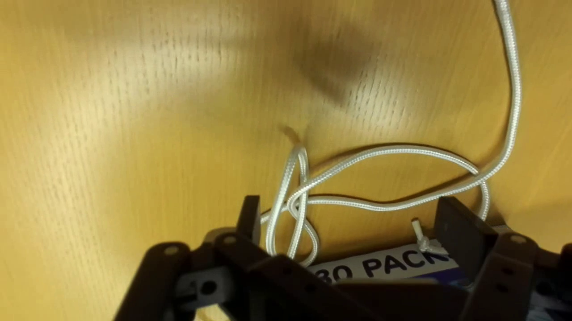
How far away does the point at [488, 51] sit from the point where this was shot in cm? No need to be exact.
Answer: 23cm.
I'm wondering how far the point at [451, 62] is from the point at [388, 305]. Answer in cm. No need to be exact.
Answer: 20cm.
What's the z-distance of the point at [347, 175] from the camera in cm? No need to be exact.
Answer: 27cm.
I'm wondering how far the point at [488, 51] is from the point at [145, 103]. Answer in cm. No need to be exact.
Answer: 24cm.
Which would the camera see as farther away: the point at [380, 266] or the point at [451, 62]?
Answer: The point at [380, 266].
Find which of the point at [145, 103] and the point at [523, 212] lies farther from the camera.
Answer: The point at [523, 212].
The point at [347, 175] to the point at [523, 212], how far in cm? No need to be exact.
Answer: 17cm.
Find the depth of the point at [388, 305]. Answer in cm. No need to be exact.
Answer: 9cm.
